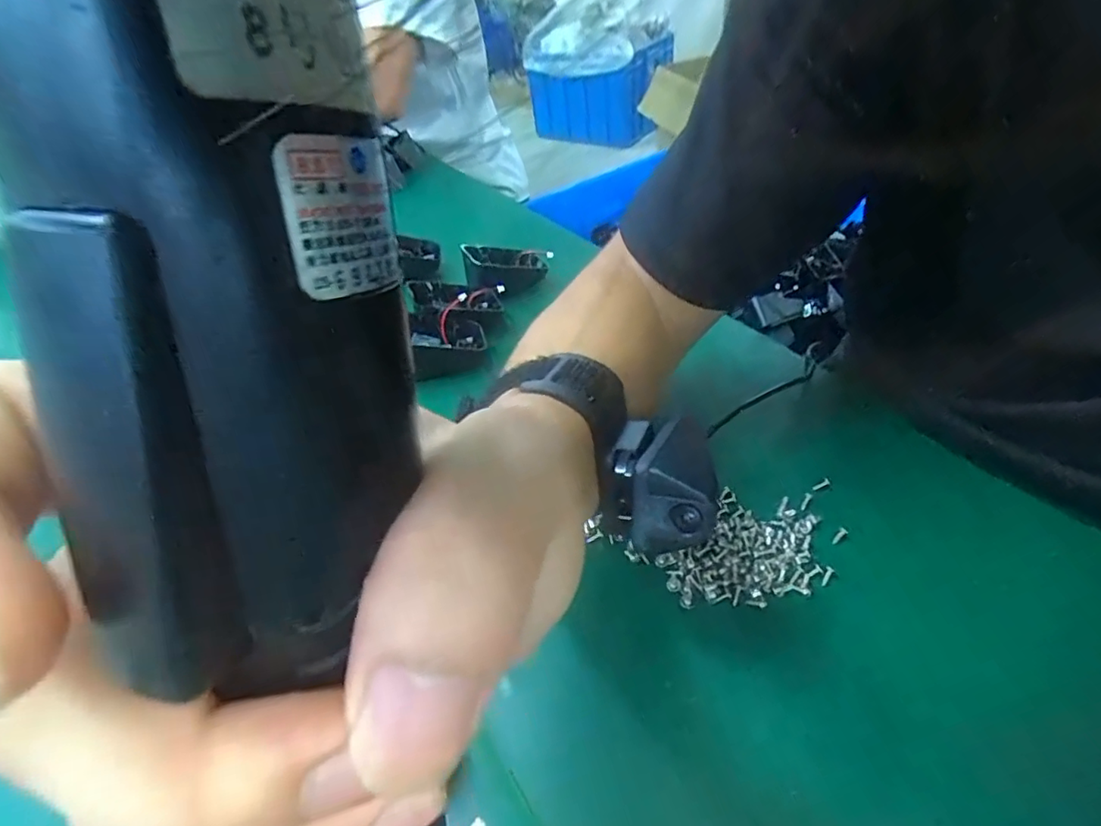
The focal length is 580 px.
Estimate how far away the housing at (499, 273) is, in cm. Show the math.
Edge pixels: (463, 262), (548, 269)
Real span ~ 7.2 cm
Span in the image = sqrt((548 - 463)**2 + (269 - 262)**2) = 85 px
Depth = focal length * real span / span in the image = 580 * 7.2 / 85 = 49.1 cm
